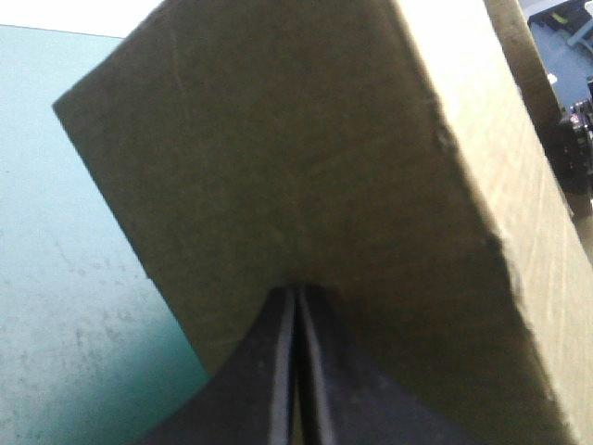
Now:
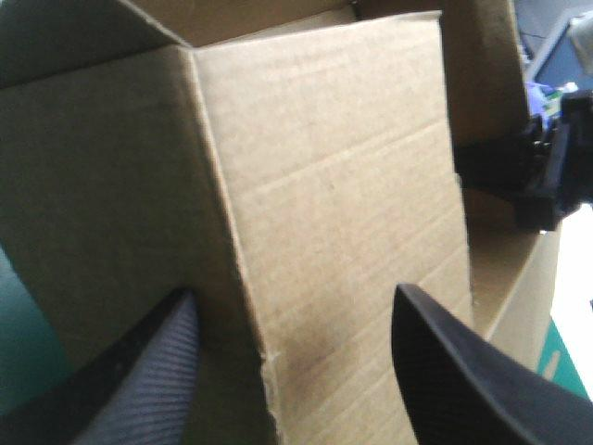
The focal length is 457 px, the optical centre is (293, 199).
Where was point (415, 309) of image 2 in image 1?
on the gripper
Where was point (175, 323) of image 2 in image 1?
on the gripper
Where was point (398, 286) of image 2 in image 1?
moved
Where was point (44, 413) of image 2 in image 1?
on the gripper
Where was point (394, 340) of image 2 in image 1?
on the gripper
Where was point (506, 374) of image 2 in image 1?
on the gripper
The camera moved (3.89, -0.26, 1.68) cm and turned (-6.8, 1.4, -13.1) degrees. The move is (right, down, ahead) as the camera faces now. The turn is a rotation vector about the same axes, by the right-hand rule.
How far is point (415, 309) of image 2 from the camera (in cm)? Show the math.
Same point in image 1: it moves with the camera, so can't triangulate
Depth ≈ 10.1 cm
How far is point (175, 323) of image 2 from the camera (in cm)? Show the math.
Same point in image 1: it moves with the camera, so can't triangulate
Depth ≈ 9.8 cm
